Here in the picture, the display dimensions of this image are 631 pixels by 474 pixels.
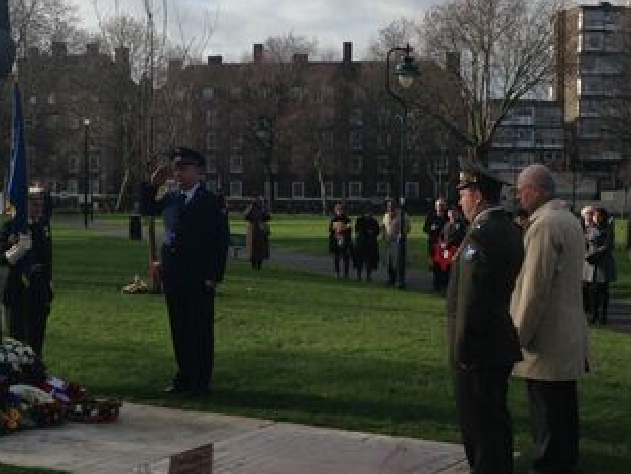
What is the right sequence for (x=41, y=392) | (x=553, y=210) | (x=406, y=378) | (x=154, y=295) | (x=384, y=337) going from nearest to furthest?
(x=553, y=210) < (x=41, y=392) < (x=406, y=378) < (x=384, y=337) < (x=154, y=295)

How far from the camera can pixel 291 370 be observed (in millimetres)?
11629

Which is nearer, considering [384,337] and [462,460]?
[462,460]

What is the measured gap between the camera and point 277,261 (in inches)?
1293

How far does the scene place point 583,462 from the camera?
7852 mm

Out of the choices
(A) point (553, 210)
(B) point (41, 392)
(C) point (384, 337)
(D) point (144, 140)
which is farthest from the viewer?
(D) point (144, 140)

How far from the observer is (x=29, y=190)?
11.2m

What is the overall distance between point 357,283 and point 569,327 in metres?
18.0

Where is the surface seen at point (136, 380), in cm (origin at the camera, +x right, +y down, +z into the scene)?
(-173, 138, 1079)

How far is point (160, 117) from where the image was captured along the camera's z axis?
36913 mm

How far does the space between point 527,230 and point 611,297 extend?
1630 centimetres

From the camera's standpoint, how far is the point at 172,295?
33.0 ft

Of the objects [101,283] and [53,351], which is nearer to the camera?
[53,351]

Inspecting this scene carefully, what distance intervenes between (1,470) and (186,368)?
3.14m

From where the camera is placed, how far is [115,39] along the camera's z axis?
2499 inches

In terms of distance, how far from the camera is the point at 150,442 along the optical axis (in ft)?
26.1

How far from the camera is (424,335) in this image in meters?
15.1

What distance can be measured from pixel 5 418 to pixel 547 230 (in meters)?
4.10

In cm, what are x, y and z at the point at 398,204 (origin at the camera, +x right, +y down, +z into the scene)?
(179, -70, 2467)

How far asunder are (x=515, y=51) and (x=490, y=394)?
60948 millimetres

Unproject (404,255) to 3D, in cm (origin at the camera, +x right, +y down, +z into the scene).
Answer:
(185, 38, 2381)

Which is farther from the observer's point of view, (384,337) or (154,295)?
(154,295)

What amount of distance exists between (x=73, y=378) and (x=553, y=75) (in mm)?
60108
